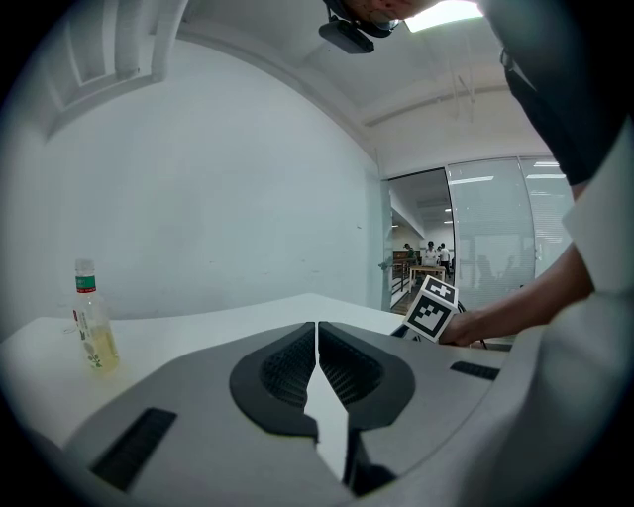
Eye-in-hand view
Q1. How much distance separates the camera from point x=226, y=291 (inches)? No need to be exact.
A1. 25 in from the camera.

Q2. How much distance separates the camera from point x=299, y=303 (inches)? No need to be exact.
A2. 26 in from the camera.

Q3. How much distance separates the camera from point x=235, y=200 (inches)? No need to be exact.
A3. 26 in from the camera.

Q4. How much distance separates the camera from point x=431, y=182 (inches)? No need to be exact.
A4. 101 in from the camera.

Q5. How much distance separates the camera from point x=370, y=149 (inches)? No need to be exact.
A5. 73 in from the camera.

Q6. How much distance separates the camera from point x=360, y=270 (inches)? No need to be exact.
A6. 59 in from the camera.

